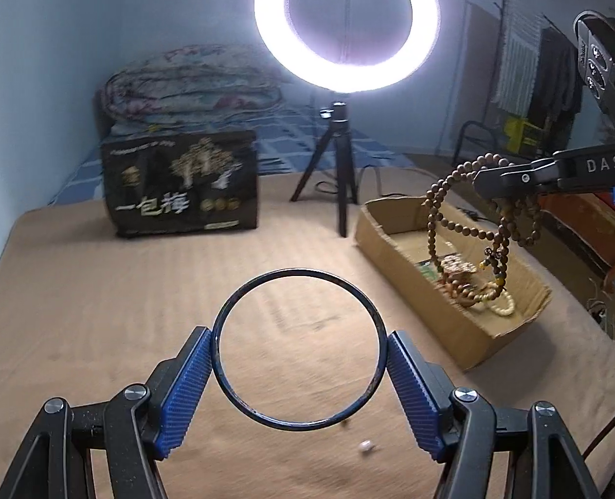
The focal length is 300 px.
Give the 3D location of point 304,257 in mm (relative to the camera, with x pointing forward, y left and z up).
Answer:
(410, 4, -10)

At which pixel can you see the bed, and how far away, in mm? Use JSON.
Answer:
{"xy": [102, 338], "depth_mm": 257}

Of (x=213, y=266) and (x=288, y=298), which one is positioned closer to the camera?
(x=288, y=298)

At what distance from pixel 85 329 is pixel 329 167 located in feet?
2.055

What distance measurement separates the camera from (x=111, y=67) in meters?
0.920

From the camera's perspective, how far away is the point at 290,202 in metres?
0.536

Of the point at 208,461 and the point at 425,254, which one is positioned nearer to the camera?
the point at 208,461

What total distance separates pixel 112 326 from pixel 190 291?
0.344ft

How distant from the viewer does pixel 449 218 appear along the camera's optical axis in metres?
0.454

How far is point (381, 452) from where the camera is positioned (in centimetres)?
20.5

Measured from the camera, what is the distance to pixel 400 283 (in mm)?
352

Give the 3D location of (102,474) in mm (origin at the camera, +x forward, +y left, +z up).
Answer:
(147, 166, -184)

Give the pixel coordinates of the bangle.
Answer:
[297, 348]

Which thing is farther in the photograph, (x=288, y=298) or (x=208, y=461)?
(x=288, y=298)

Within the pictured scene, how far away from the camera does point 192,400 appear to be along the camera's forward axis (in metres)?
0.084

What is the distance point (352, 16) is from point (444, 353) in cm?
45.2

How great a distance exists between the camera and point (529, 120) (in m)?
1.745

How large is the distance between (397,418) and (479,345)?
0.347 ft

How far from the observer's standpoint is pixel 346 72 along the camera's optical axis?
14.67 inches
